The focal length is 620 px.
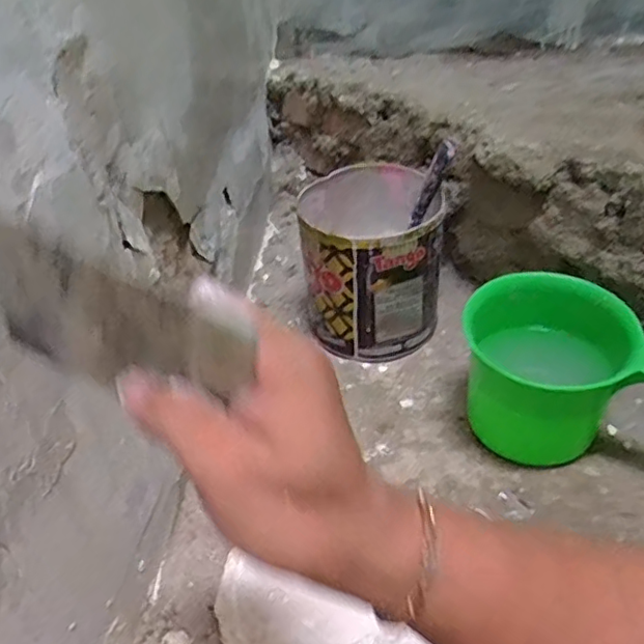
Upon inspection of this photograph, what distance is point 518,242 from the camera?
64.9 centimetres

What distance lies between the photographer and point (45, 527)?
0.309 meters

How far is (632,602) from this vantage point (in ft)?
0.821

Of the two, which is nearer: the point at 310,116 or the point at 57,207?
the point at 57,207

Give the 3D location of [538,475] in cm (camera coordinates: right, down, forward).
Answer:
(18.5, 13.1, 52.7)

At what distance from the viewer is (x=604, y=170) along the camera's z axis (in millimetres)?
531

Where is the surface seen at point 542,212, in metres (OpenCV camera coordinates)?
(0.211, -0.105, 0.589)

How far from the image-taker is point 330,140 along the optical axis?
814mm

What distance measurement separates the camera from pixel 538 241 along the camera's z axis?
24.23 inches

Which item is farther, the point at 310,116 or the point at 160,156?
the point at 310,116

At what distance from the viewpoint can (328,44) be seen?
91.0 cm

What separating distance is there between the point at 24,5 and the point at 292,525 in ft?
0.901

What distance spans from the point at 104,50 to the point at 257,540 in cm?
32.1

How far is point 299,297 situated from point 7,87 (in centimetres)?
47.8

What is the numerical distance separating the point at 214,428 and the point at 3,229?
0.146 m

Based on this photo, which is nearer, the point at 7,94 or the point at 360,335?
the point at 7,94

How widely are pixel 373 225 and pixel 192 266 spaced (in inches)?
9.13

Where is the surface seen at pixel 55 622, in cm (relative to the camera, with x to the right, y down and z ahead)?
(-13.7, 15.5, 32.2)

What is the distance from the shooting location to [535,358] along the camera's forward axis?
19.57 inches

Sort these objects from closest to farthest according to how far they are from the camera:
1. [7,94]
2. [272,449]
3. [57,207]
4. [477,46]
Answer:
1. [272,449]
2. [7,94]
3. [57,207]
4. [477,46]

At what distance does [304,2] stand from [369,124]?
25.6 centimetres

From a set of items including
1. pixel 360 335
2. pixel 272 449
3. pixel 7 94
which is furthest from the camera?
pixel 360 335

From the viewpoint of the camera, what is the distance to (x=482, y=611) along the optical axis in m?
0.228
